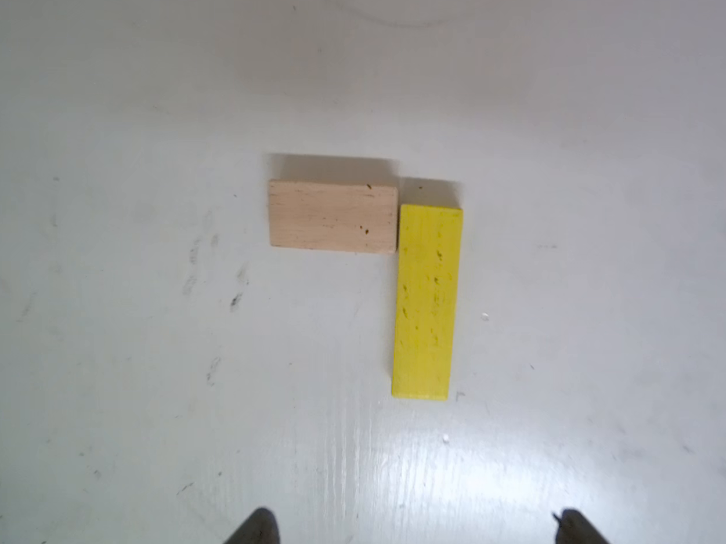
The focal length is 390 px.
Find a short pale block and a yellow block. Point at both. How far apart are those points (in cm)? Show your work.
Short pale block: at (332, 216), depth ≈ 17.7 cm
Yellow block: at (426, 301), depth ≈ 18.5 cm
Offset across the image ≈ 5.6 cm
Depth offset = 18.5 − 17.7 = 0.8 cm
Distance = √(offset across the image² + depth offset²) = √(5.6² + 0.8²) = 5.7 cm
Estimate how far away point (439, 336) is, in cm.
18.9
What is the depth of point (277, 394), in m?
0.210
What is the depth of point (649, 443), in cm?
21.2
